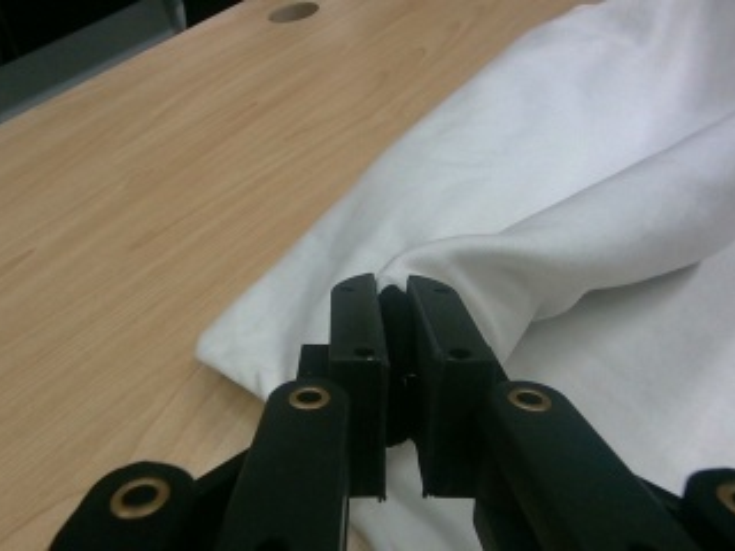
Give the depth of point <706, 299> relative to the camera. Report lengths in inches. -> Estimated at 8 in.
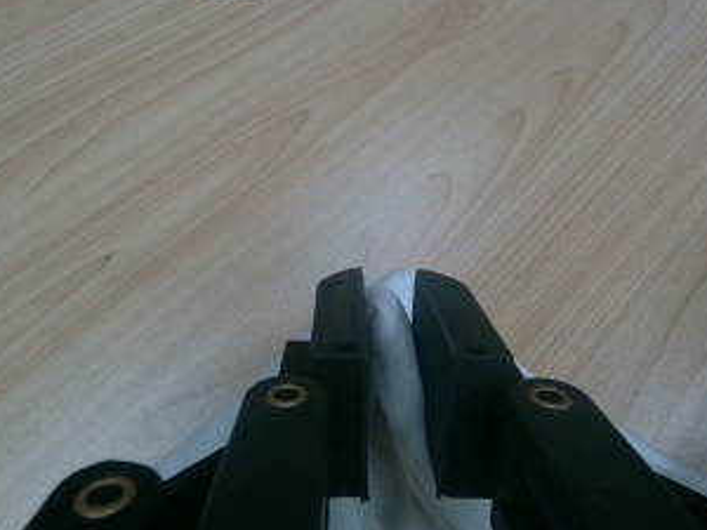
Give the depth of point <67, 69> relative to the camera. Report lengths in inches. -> Estimated at 9 in.
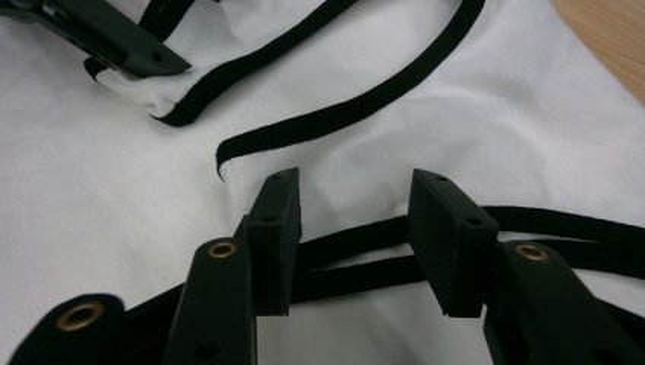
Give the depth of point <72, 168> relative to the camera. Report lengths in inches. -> Estimated at 5 in.
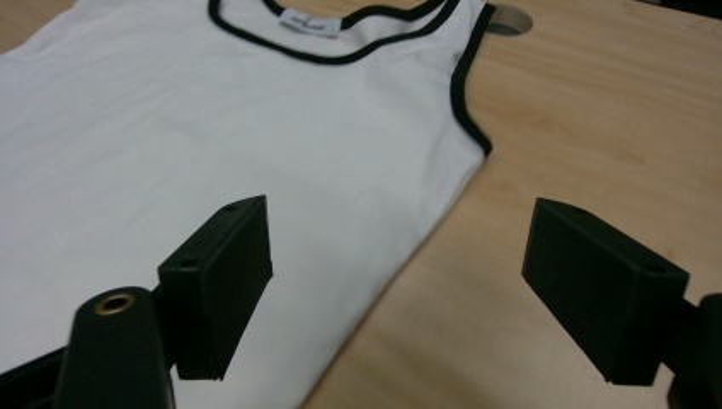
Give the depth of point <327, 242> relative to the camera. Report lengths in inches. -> Estimated at 7 in.
